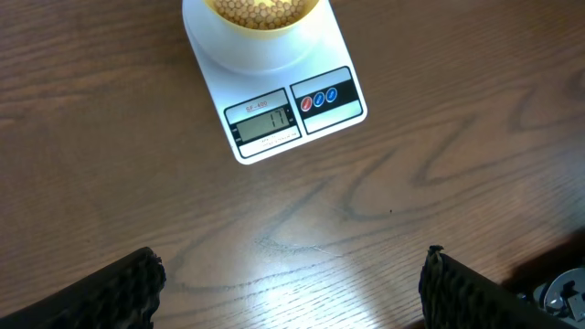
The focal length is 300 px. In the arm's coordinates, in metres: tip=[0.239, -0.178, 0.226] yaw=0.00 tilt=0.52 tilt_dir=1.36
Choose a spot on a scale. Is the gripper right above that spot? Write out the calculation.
Scale: pixel (281, 79)
Going straight down, the gripper lands at: (268, 206)
Offset right in the picture ≈ 0.010 m
Offset up in the picture ≈ 0.134 m
Picture right, in the arm's axes = (cos(yaw), sin(yaw)) = (cos(0.00), sin(0.00)) = (1.000, 0.000)
Picture up, in the arm's axes = (-sin(yaw), cos(yaw)) = (0.000, 1.000)
Move = offset right × picture right + offset up × picture up = 0.010 × (1.000, 0.000) + 0.134 × (0.000, 1.000) = (0.010, 0.134) m
New position = tip + move = (0.239, -0.178) + (0.010, 0.134) = (0.249, -0.044) m
Distance to move = √(0.010² + 0.134²) = 0.134 m
Lined up (within 0.02 m)? 0.134 ≥ 0.02, so no
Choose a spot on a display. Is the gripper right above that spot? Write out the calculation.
Display: pixel (271, 122)
Going straight down, the gripper lands at: (268, 206)
Offset right in the picture ≈ 0.001 m
Offset up in the picture ≈ 0.090 m
Picture right, in the arm's axes = (cos(yaw), sin(yaw)) = (cos(0.00), sin(0.00)) = (1.000, 0.000)
Picture up, in the arm's axes = (-sin(yaw), cos(yaw)) = (0.000, 1.000)
Move = offset right × picture right + offset up × picture up = 0.001 × (1.000, 0.000) + 0.090 × (0.000, 1.000) = (0.001, 0.090) m
New position = tip + move = (0.239, -0.178) + (0.001, 0.090) = (0.240, -0.088) m
Distance to move = √(0.001² + 0.090²) = 0.090 m
Lined up (within 0.02 m)? 0.090 ≥ 0.02, so no
